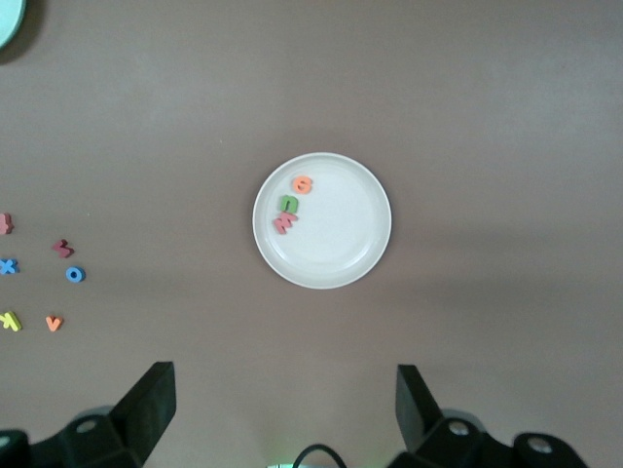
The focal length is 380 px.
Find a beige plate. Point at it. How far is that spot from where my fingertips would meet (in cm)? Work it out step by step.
Where the fingertips would meet: at (289, 372), depth ≈ 16.4 cm
Beige plate: at (336, 249), depth ≈ 57.0 cm
Ahead = object depth - fingertip depth = 57.0 - 16.4 = 40.6 cm
Right of the fingertips ≈ 4.5 cm
Down from the fingertips ≈ -3.9 cm
Total distance = √(ahead² + right² + down²) = √(40.6² + 4.5² + (-3.9)²) = 41.0 cm
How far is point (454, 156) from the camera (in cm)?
53.7
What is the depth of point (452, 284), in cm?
58.2
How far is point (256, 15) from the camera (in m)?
0.502
